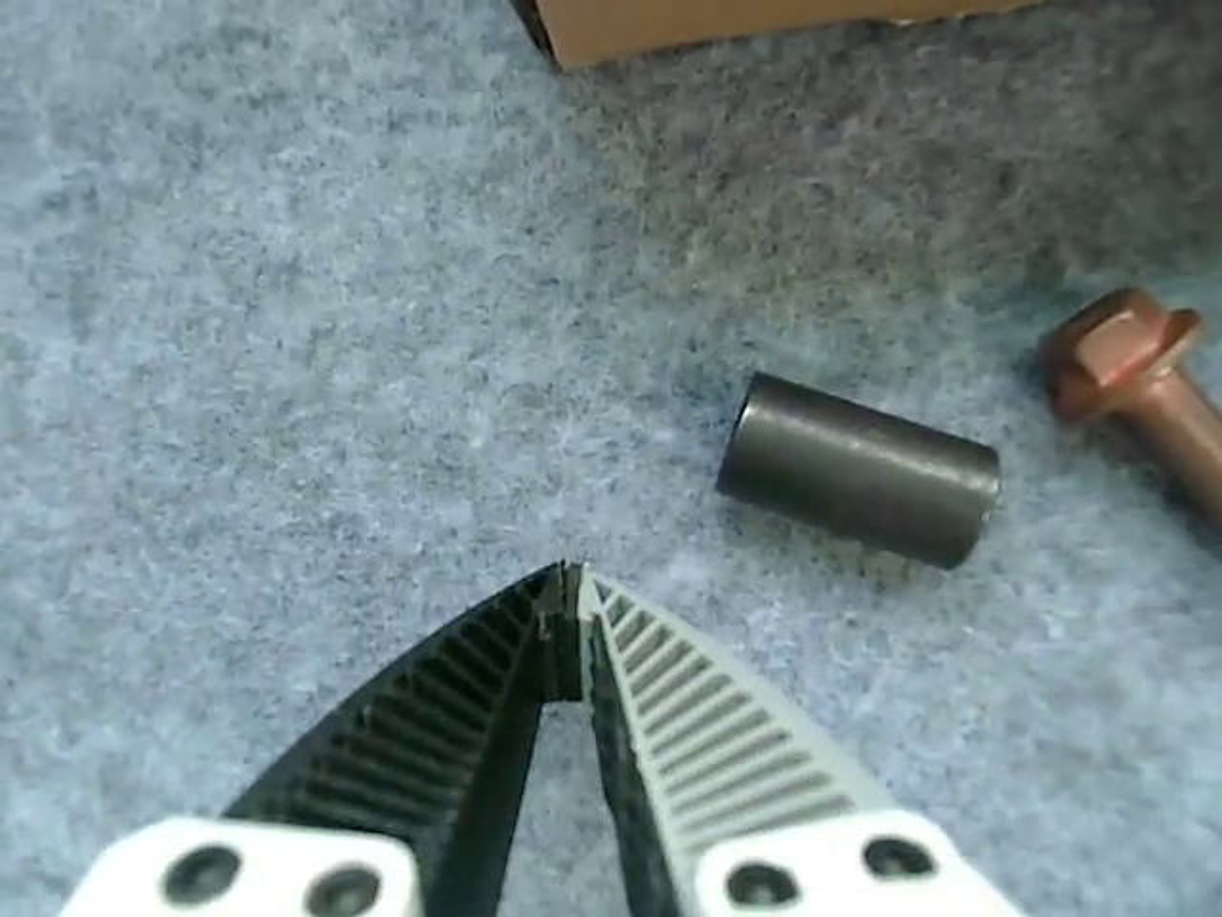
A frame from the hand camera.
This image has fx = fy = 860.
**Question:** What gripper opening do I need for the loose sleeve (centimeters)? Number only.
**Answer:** 1.6

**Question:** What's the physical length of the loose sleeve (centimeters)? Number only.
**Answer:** 3.1

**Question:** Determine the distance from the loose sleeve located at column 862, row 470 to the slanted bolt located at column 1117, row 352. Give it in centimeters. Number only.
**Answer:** 3.1

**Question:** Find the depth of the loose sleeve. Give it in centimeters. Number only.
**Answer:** 10.4

